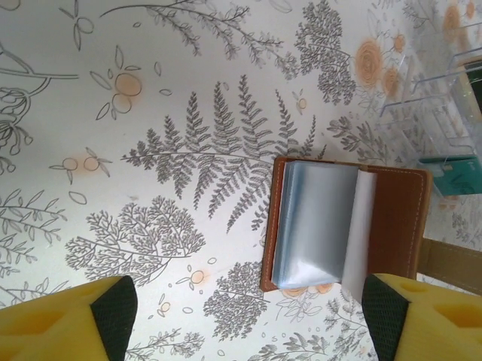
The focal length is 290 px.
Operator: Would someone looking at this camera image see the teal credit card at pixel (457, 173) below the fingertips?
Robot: No.
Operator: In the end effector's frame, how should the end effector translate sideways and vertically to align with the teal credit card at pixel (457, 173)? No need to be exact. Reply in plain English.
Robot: In gripper coordinates, pointing the fingers straight at the teal credit card at pixel (457, 173) calls for a shift of 24 cm right and 7 cm down.
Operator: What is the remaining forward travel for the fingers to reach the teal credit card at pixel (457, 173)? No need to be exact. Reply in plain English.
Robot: The forward distance from the fingertips along the gripper's pointing direction to the teal credit card at pixel (457, 173) is 23 cm.
